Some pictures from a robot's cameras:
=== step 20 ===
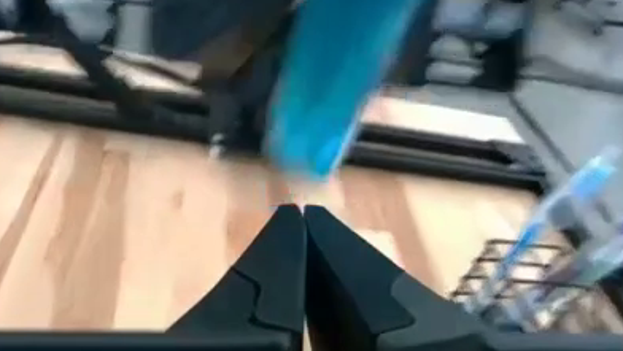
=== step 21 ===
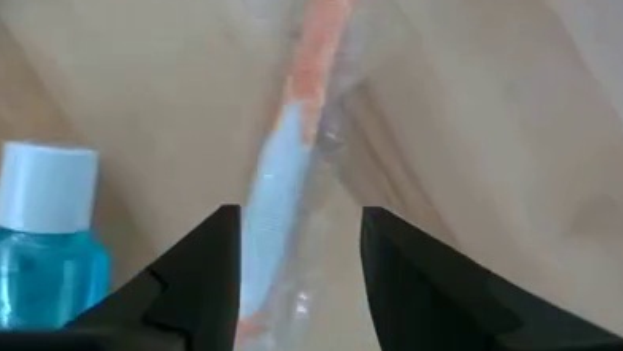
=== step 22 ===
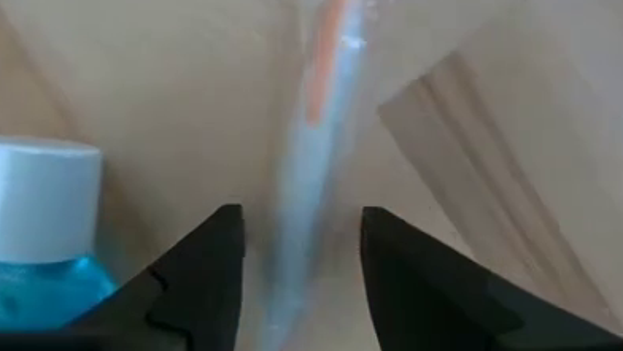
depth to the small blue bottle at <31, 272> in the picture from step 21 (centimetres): 11
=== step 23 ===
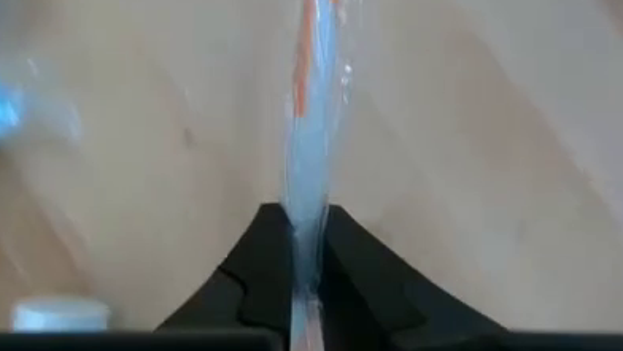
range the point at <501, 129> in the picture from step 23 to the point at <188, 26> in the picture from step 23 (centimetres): 10
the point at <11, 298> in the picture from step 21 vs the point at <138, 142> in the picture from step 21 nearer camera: point at <11, 298> in the picture from step 21
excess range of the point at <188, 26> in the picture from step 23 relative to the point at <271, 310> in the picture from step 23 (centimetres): 8
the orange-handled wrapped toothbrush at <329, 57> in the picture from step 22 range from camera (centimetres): 11
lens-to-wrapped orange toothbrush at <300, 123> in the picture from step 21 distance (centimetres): 15
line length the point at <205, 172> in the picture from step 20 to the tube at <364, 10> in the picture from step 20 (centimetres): 47
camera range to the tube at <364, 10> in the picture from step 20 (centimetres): 9
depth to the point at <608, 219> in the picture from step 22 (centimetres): 12
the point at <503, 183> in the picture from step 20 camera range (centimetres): 69
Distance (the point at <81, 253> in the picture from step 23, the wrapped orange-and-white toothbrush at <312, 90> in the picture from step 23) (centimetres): 8
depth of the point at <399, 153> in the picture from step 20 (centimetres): 66
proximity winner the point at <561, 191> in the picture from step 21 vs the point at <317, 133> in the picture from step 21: point at <317, 133> in the picture from step 21
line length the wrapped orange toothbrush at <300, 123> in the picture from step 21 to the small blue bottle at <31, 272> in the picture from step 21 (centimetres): 8
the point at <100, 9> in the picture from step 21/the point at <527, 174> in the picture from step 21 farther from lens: point at <527, 174> in the picture from step 21
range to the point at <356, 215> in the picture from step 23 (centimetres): 15
